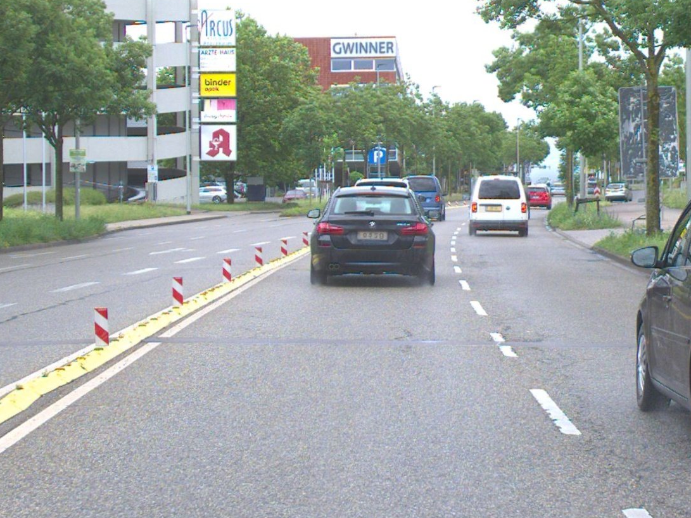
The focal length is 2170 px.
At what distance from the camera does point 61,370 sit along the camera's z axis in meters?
17.2

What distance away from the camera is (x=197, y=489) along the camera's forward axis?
10.7 meters

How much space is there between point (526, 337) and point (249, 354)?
352 cm

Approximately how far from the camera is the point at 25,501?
33.8 ft

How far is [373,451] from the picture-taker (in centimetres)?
1213

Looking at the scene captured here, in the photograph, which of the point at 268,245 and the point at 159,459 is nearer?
the point at 159,459

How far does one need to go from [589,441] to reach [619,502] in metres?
2.26

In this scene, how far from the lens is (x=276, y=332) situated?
69.9ft

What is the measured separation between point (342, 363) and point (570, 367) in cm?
187

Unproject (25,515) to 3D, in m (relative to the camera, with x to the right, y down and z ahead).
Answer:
(-1.47, 1.16, 10.00)

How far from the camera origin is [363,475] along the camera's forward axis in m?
11.1

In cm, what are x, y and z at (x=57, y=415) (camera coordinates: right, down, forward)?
(-183, 99, 1386)

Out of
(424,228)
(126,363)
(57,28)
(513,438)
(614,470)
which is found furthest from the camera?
(57,28)

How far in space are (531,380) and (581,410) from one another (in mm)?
2087

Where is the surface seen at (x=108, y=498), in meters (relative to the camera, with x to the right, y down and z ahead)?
(-1.14, 1.14, 10.48)

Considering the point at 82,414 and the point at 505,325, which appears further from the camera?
the point at 505,325

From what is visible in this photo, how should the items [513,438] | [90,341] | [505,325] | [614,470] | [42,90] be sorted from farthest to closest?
1. [42,90]
2. [505,325]
3. [90,341]
4. [513,438]
5. [614,470]

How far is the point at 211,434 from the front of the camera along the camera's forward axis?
506 inches

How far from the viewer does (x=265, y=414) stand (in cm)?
1416

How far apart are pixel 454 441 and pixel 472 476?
1.39 meters

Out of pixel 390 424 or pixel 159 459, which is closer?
pixel 159 459

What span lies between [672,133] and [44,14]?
18.5 meters

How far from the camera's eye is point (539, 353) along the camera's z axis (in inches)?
754
